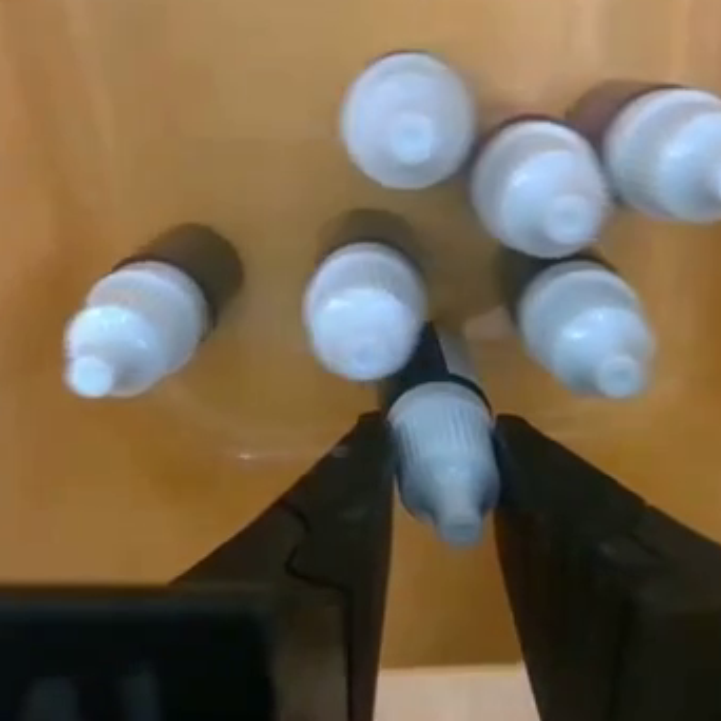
the white round cap at (407, 119)_width	17 millimeters
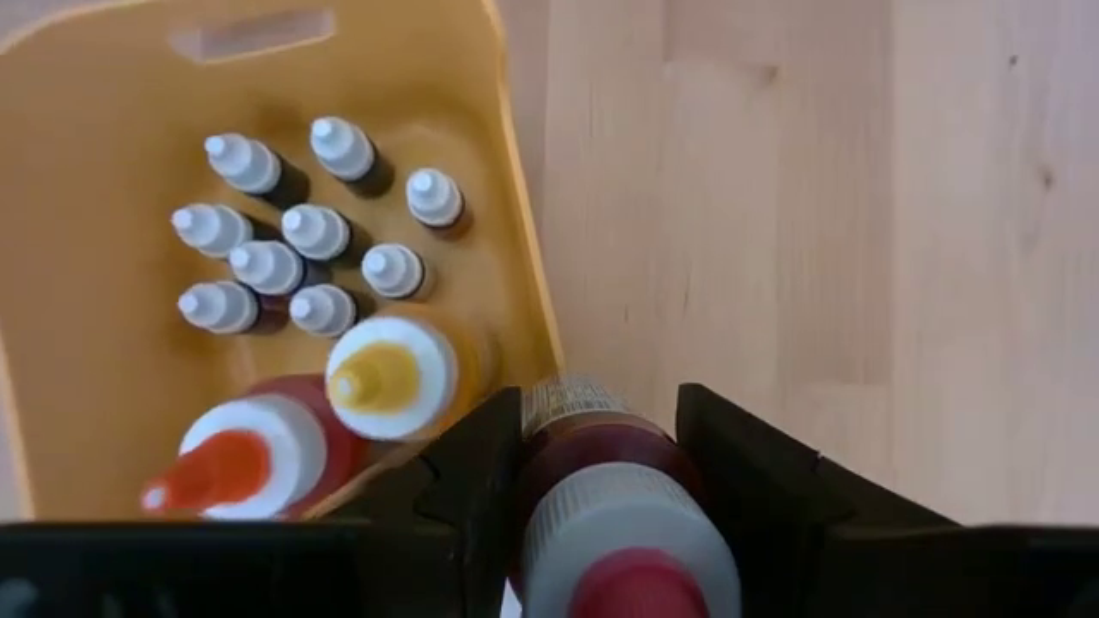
the white cap at (242, 160)_width	16 millimeters
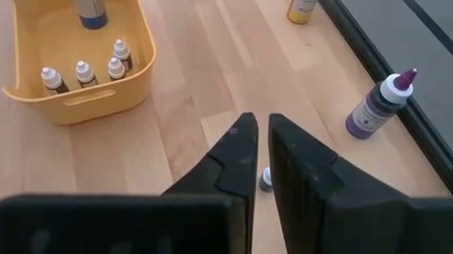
the purple bottle_width	34 millimeters
